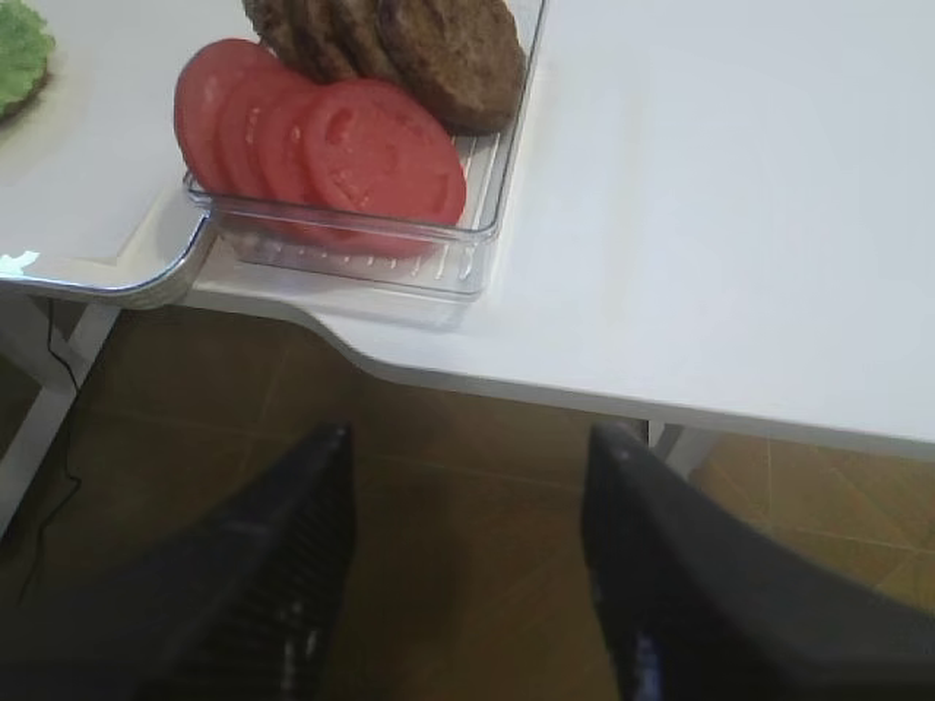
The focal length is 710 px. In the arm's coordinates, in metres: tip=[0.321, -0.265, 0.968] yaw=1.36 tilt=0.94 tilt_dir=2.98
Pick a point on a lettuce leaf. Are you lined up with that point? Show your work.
Lettuce leaf: pixel (27, 47)
Where the gripper would land, going straight down: (496, 630)
Gap right in the image ≈ -0.249 m
Gap up in the image ≈ 0.293 m
Image right, in the arm's axes = (cos(yaw), sin(yaw)) = (cos(1.36), sin(1.36)) = (0.209, 0.978)
Image up, in the arm's axes = (-sin(yaw), cos(yaw)) = (-0.978, 0.209)
Move = gap right · image right + gap up · image up = -0.249 · (0.209, 0.978) + 0.293 · (-0.978, 0.209) = (-0.339, -0.182) m
Target = tip + move = (0.321, -0.265) + (-0.339, -0.182) = (-0.018, -0.447) m
Distance to move = √((-0.339)² + (-0.182)²) = 0.385 m
Lined up (within 0.02 m)? 0.385 ≥ 0.02, so no
